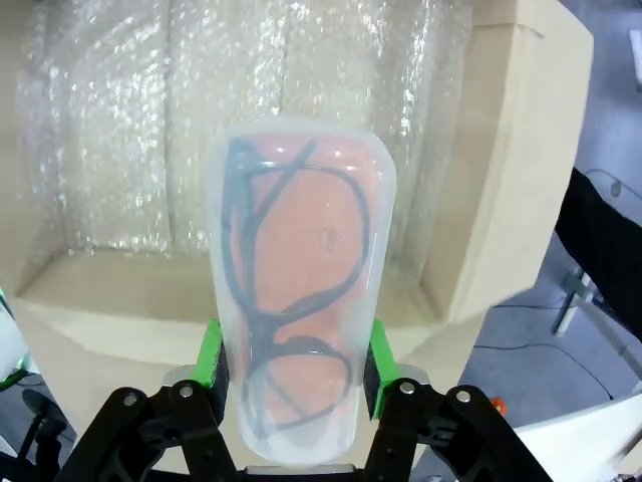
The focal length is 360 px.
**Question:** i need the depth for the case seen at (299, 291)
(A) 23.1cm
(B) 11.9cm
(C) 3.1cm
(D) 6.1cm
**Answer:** B

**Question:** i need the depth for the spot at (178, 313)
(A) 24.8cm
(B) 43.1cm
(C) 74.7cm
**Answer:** A

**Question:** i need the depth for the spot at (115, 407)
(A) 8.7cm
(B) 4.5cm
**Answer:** A

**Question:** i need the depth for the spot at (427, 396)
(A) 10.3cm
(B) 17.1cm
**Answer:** A

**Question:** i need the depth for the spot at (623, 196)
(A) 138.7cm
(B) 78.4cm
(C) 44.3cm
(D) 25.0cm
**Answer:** A

